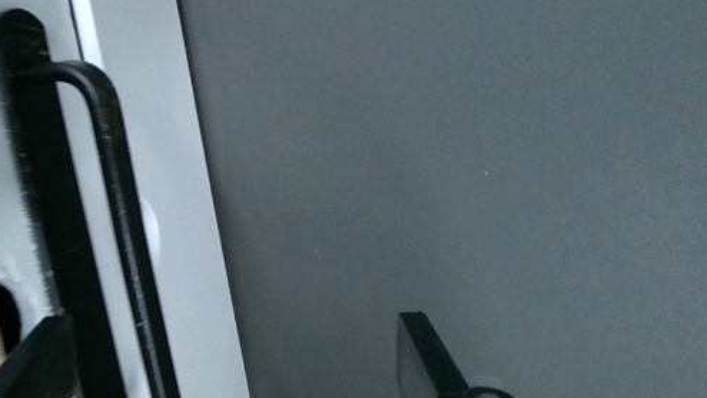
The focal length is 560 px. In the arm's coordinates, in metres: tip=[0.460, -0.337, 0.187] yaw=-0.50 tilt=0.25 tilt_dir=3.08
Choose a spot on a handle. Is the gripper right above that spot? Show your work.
Handle: pixel (30, 76)
Going straight down, the gripper lands at: (324, 179)
Gap right in the image ≈ -0.083 m
Gap up in the image ≈ 0.079 m
Image right, in the arm's axes = (cos(yaw), sin(yaw)) = (cos(-0.50), sin(-0.50)) = (0.878, -0.479)
Image up, in the arm's axes = (-sin(yaw), cos(yaw)) = (0.479, 0.878)
Move = gap right × image right + gap up × image up = -0.083 × (0.878, -0.479) + 0.079 × (0.479, 0.878) = (-0.035, 0.109) m
New position = tip + move = (0.460, -0.337) + (-0.035, 0.109) = (0.425, -0.228) m
Length of the move = √((-0.035)² + 0.109²) = 0.114 m
Lined up (within 0.02 m)? 0.114 ≥ 0.02, so no
